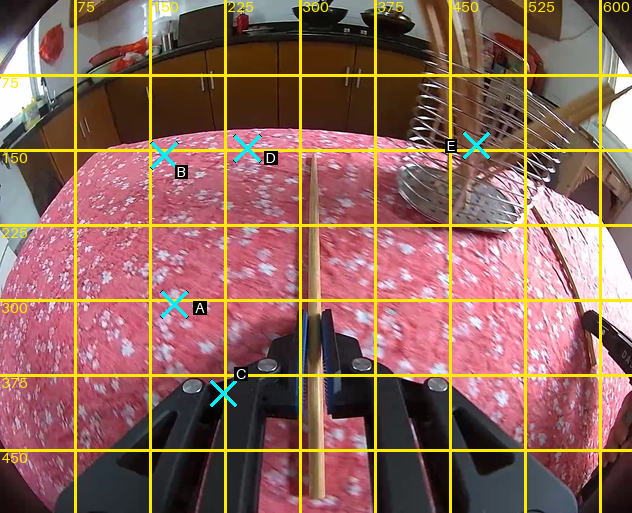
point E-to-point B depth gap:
10.3 cm
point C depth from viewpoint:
6.5 cm
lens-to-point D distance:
24.4 cm
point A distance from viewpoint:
13.0 cm
